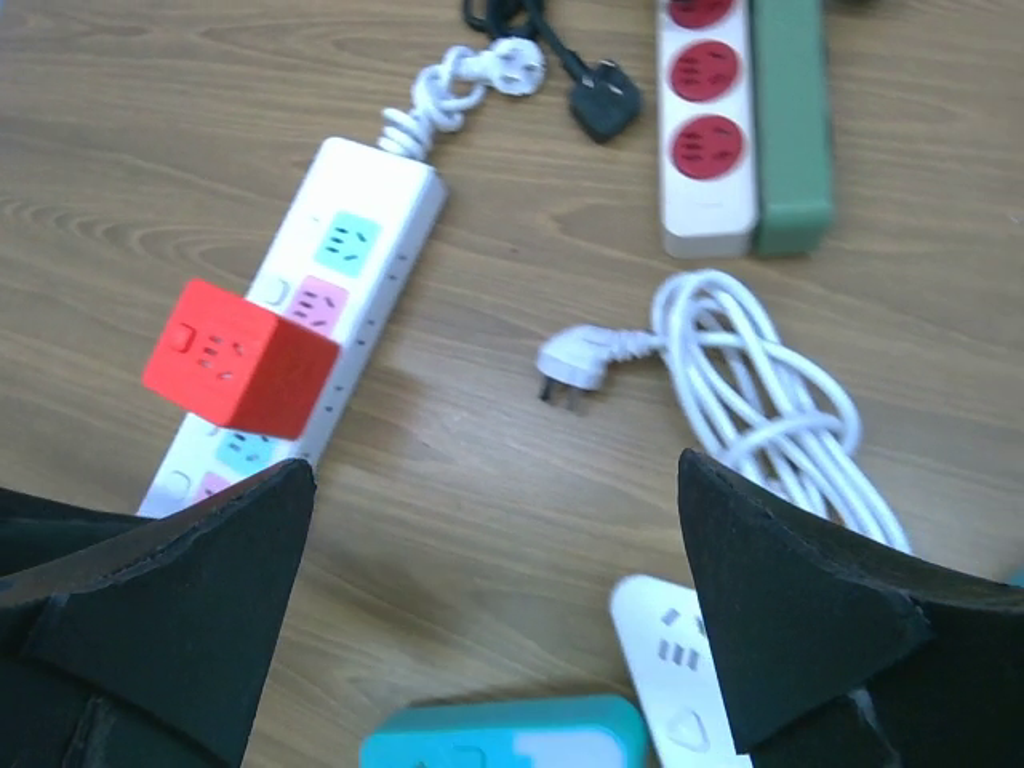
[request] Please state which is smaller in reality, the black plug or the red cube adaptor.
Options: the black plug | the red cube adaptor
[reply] the black plug
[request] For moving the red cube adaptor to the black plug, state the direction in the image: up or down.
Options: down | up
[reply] up
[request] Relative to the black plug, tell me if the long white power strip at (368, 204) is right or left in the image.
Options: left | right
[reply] left
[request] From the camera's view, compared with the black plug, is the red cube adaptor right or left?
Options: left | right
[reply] left
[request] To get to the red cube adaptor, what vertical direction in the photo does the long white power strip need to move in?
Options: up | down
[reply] down
